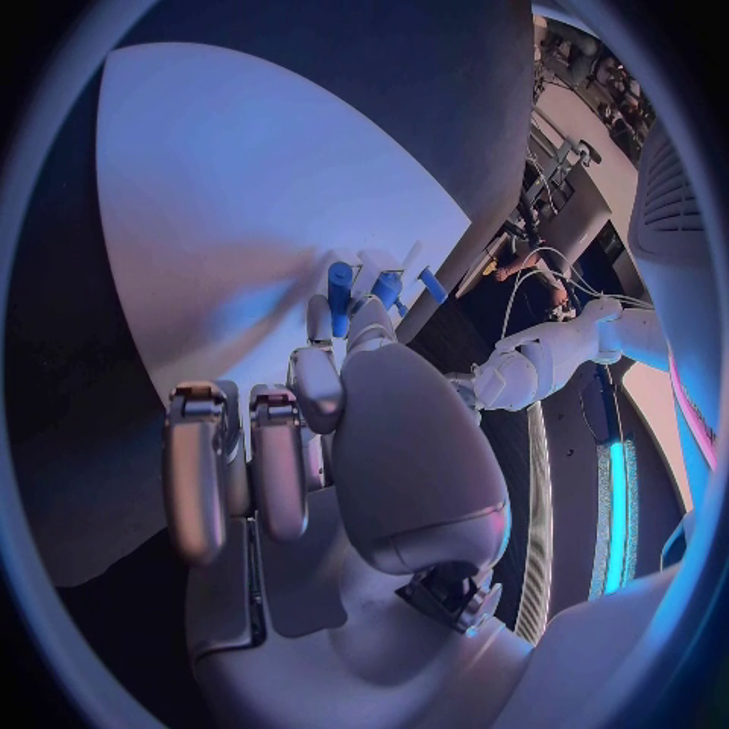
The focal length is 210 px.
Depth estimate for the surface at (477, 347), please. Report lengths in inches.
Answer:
87.2 inches
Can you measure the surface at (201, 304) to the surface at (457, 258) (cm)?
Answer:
44.1 centimeters
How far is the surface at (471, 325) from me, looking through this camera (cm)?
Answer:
243.3 centimeters
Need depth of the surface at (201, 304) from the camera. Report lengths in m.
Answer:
0.076 meters
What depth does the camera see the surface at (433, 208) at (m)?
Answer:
0.162 meters
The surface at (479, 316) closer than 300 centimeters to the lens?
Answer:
yes
